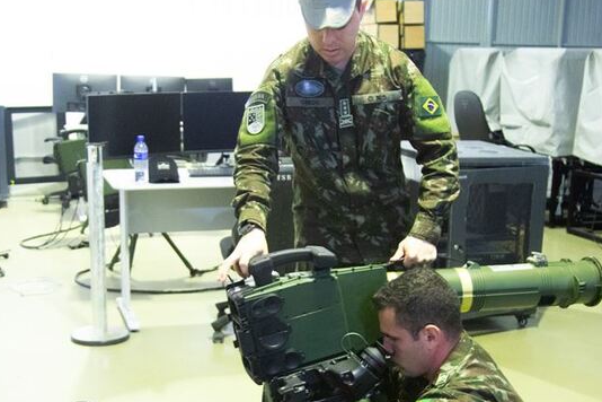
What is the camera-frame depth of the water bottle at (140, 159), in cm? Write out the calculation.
Opposite edges: (141, 134), (140, 183)
Real span across the line of sight ≈ 25.2 cm
Span in pixels = √((141 - 140)² + (183 - 134)²) = 49 px
Focal length ≈ 840 px
Distance from the camera = focal length · real span / span in pixels = 840 · 25.2 / 49 = 432.0 cm
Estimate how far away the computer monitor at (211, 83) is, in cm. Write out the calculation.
Opposite edges: (184, 85), (232, 84)
Real span across the line of sight ≈ 34.6 cm
Span in pixels = √((232 - 184)² + (85 - 84)²) = 48 px
Distance from the camera = focal length · real span / span in pixels = 840 · 34.6 / 48 = 605.5 cm
